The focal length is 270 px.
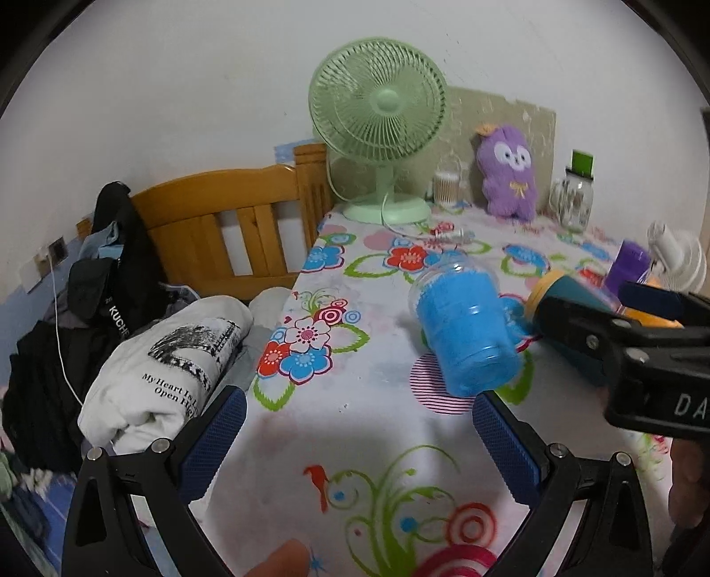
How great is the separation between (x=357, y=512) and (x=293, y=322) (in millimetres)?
179

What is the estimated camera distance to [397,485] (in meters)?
0.13

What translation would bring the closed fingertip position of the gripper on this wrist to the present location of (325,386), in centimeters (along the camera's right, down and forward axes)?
(-2.3, 2.1, 6.4)

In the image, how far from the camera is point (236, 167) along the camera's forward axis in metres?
0.55

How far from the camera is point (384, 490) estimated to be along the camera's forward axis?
0.426ft

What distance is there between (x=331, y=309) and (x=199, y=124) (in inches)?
24.21

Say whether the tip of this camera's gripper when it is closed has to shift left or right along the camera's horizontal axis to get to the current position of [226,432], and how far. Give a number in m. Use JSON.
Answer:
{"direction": "left", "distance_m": 0.049}

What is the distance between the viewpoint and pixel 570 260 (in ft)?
1.12

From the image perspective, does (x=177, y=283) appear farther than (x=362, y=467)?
Yes

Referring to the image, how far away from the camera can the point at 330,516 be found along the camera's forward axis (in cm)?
11.8

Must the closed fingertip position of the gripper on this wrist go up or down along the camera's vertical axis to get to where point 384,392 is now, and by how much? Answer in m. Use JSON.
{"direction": "down", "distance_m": 0.024}

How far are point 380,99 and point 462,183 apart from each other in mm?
340

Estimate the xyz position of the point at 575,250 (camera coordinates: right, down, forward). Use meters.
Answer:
(0.400, -0.109, 0.375)

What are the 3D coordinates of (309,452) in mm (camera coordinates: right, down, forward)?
(-30, 88, 151)

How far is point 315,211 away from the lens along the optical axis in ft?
1.88

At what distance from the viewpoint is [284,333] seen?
244 mm

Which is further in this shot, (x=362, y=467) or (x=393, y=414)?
(x=393, y=414)

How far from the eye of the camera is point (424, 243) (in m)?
0.39

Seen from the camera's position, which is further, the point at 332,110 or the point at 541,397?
the point at 332,110

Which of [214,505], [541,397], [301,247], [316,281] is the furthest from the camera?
[301,247]

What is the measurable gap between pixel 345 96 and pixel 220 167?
40.3cm

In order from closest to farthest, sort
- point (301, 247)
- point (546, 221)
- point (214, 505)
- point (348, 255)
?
point (214, 505) < point (348, 255) < point (546, 221) < point (301, 247)

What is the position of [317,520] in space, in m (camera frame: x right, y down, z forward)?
(-0.022, 0.115, 0.116)

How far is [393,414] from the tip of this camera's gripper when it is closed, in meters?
0.06

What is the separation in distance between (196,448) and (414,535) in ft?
0.39

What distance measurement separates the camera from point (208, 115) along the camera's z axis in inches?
18.07

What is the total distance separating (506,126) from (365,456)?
2.245 ft
